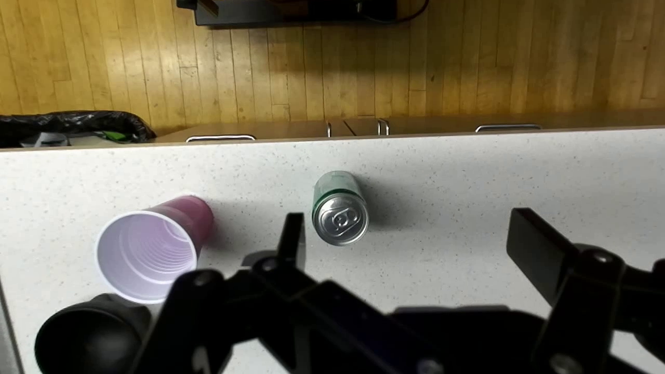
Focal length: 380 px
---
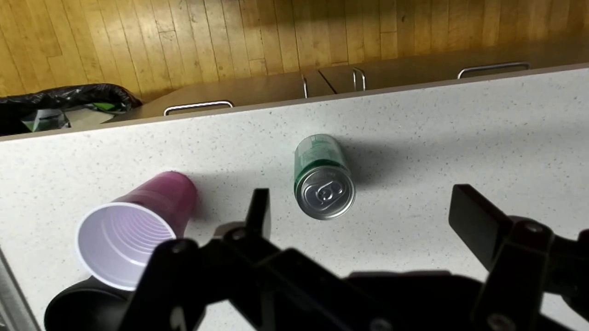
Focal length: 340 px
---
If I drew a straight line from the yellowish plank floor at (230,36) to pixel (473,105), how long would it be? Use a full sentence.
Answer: A straight line from the yellowish plank floor at (230,36) to pixel (473,105) would be 1004 millimeters long.
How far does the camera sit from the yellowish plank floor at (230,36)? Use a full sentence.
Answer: From where the picture was taken, the yellowish plank floor at (230,36) is about 1196 millimeters away.
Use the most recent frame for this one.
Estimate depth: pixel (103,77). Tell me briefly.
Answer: The distance from the camera to pixel (103,77) is 1233 millimeters.
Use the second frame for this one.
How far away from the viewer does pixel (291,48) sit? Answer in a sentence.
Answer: The distance between the camera and pixel (291,48) comes out to 1216 millimeters.
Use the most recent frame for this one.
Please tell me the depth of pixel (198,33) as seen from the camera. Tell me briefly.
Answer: In camera coordinates, pixel (198,33) has a depth of 1189 millimeters.
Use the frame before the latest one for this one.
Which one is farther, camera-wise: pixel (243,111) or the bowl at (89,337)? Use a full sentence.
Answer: Of pixel (243,111) and the bowl at (89,337), the one farther from the camera is pixel (243,111).
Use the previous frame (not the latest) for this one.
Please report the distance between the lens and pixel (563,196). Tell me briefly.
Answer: Measured from the camera, pixel (563,196) is 474 millimeters away.
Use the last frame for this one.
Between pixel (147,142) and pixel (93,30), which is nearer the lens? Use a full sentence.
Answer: In the comparison between pixel (93,30) and pixel (147,142), the closer to the camera is pixel (147,142).
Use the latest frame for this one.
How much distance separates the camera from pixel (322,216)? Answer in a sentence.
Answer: The distance between the camera and pixel (322,216) comes out to 304 millimeters.
